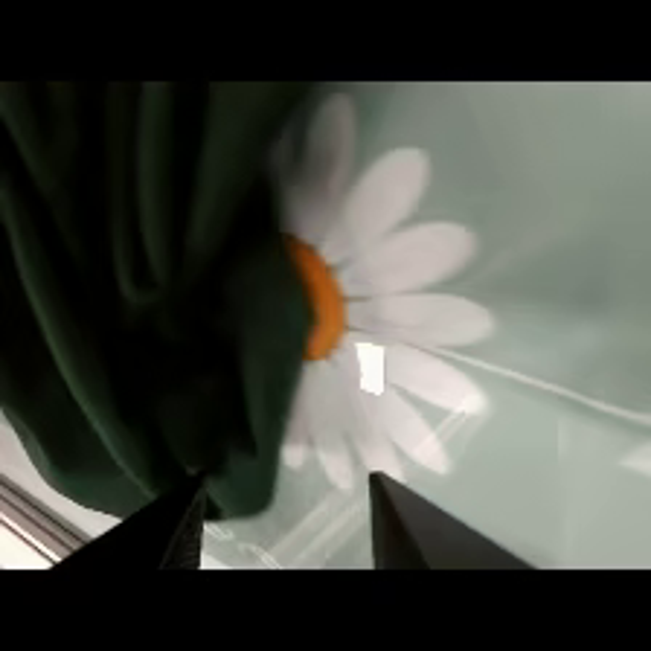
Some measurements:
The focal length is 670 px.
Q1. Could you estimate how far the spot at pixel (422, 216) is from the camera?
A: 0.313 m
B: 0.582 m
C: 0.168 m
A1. C

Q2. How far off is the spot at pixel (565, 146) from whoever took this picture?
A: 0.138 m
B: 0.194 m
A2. A

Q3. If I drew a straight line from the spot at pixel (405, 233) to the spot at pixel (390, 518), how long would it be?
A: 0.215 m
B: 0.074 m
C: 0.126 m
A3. B

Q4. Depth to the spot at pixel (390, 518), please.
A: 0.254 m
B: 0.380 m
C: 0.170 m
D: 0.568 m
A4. C

